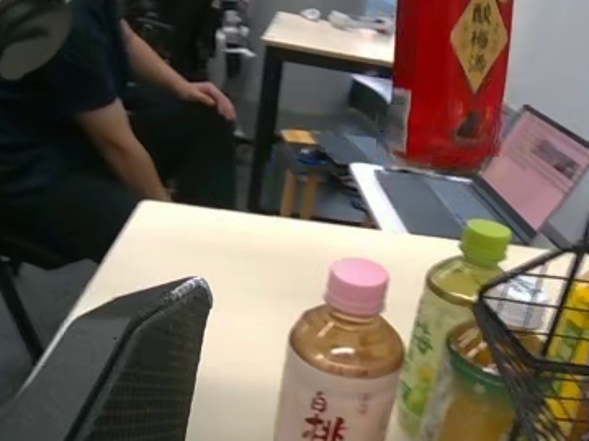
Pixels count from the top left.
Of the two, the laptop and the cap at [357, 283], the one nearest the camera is the cap.
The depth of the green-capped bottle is 0.405 metres.
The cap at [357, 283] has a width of 0.029 metres.
